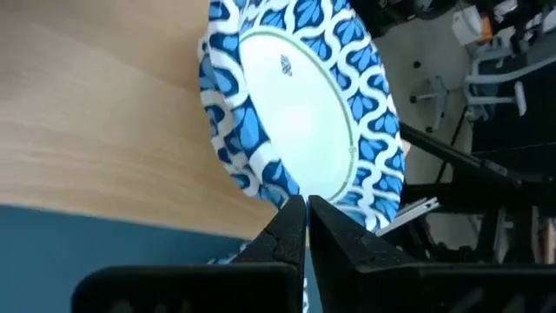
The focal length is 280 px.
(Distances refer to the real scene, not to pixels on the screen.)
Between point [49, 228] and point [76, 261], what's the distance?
0.021 m
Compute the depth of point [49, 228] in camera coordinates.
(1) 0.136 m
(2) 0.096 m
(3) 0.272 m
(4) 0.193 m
1
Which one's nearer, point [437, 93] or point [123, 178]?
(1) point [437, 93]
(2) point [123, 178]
2
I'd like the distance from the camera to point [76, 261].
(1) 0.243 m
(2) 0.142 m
2
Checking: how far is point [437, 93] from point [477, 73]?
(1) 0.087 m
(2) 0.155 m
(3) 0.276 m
3
